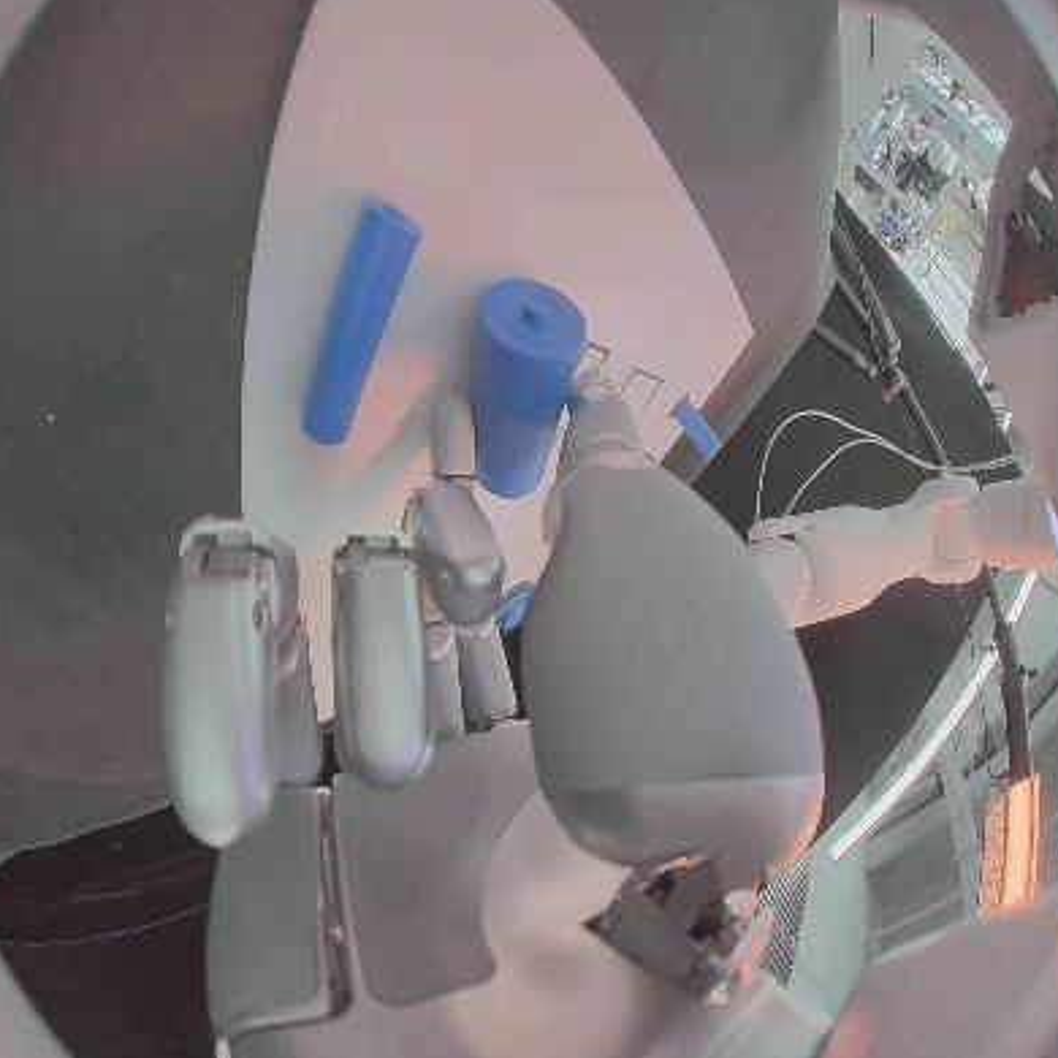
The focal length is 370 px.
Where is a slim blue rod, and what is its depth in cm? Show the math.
Pixel: (359, 318)
Edges: (317, 442), (395, 207)
Size in pixels = √((395 - 317)² + (442 - 207)²) = 248 px
Physical size ≈ 5.6 cm
Depth = focal length × physical size / size in pixels = 370 × 5.6 / 248 = 8.4 cm
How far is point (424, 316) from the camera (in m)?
0.10
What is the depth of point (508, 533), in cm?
25.5
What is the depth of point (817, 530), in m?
0.36
